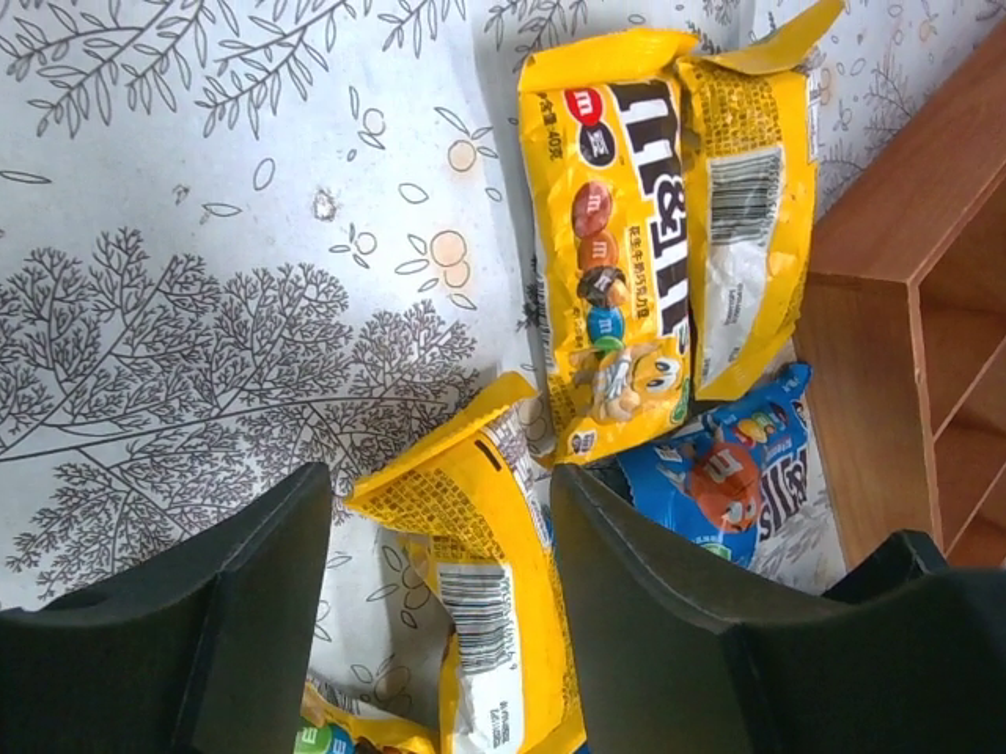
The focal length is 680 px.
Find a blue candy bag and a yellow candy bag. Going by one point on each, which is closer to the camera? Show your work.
Blue candy bag: pixel (697, 472), depth ≈ 22.6 cm
Yellow candy bag: pixel (747, 121), depth ≈ 19.7 cm
Compare the depths: 19.7 < 22.6
Answer: yellow candy bag
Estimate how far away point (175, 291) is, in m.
0.14
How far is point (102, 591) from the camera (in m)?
0.08
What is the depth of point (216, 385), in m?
0.15
